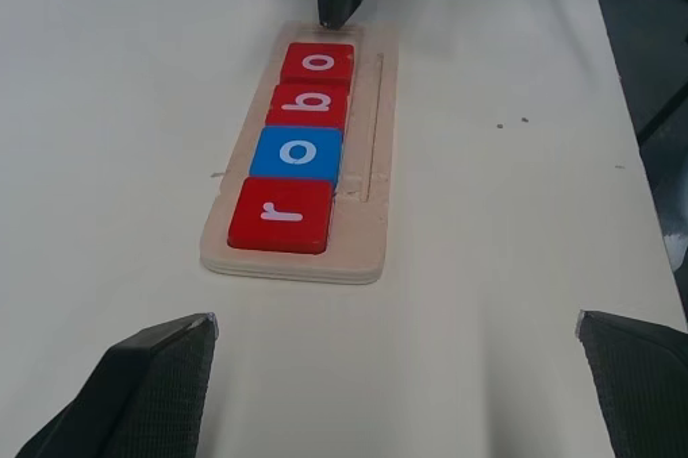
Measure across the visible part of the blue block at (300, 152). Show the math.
True size ≈ 3.6 cm
Edges: (256, 148), (340, 157)
Size in pixels = √((340 - 256)² + (157 - 148)²) = 84 px
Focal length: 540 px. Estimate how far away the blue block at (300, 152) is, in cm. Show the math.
Distance = focal length × true size / size in pixels = 540 × 3.6 / 84 = 23.1 cm
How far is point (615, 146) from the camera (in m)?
0.259
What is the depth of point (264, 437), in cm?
16.2
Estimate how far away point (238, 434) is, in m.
0.162
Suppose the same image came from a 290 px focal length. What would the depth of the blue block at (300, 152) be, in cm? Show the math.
Distance = focal length × true size / size in pixels = 290 × 3.6 / 84 = 12.4 cm
